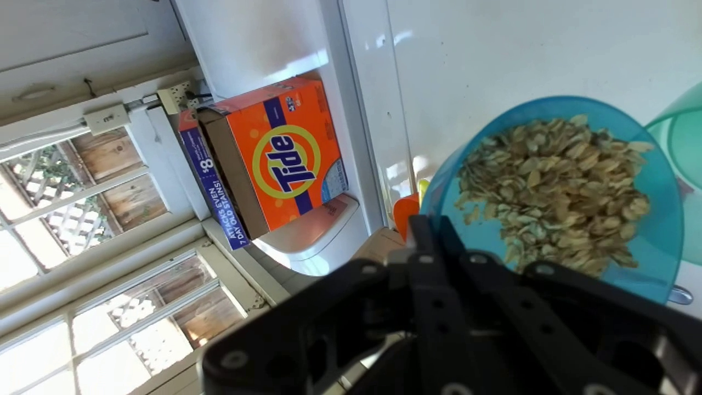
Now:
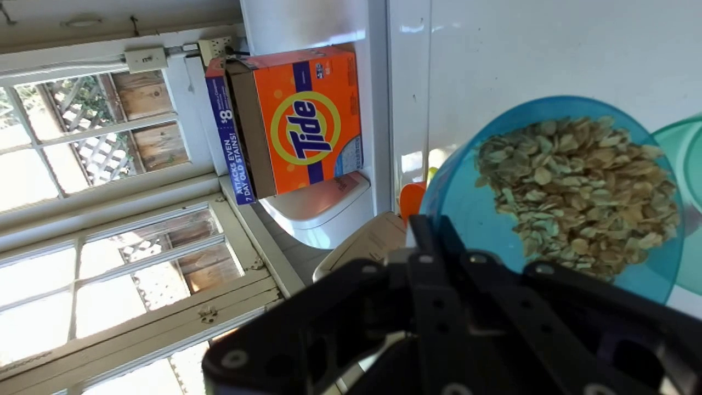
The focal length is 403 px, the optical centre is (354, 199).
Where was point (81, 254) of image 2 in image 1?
[73, 327]
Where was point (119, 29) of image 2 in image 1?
[74, 93]
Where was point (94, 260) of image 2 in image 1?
[86, 330]
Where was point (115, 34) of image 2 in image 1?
[72, 99]
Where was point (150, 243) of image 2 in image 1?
[139, 300]
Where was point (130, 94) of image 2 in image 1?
[93, 154]
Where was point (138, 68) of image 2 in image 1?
[100, 129]
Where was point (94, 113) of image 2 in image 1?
[58, 179]
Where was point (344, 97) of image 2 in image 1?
[319, 124]
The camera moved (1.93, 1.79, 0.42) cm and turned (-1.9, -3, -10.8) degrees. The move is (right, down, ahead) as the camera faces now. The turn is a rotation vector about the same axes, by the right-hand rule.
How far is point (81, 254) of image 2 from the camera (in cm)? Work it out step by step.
Same point in image 1: (73, 327)
Lens distortion: small
With the camera's turn undone = (73, 327) rotated by (1.9, 3, 10.8) degrees = (88, 258)
Parallax in x = 88 - 81 = 7 px, too small to triangulate
Estimated depth ≈ 125.4 cm
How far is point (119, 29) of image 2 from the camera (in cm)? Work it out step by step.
Same point in image 1: (74, 93)
Lens distortion: small
With the camera's turn undone = (74, 93) rotated by (1.9, 3, 10.8) degrees = (126, 35)
Parallax in x = 126 - 119 = 7 px, too small to triangulate
Estimated depth ≈ 123.2 cm
